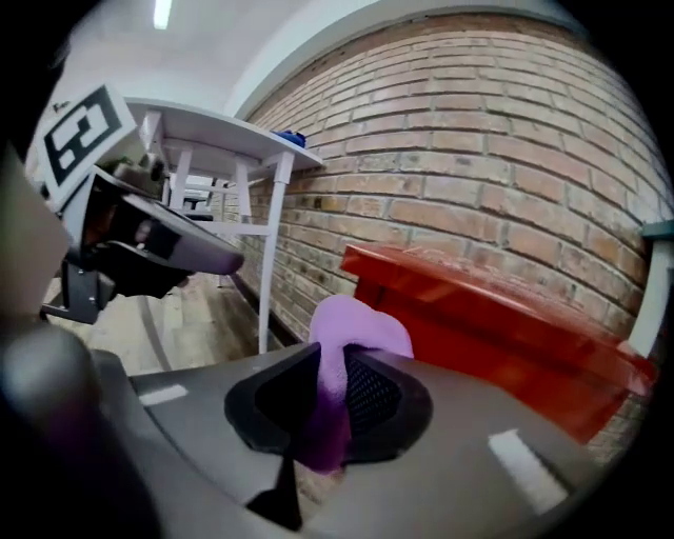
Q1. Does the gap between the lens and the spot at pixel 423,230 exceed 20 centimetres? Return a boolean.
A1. True

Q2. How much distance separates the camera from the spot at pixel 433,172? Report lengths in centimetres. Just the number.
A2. 26.8

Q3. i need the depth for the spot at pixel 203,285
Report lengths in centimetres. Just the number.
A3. 91.6

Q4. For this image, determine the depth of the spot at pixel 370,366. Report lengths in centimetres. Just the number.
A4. 7.2

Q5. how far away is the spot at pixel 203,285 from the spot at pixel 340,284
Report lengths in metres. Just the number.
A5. 1.037

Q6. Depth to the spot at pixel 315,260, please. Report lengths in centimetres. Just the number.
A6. 50.7

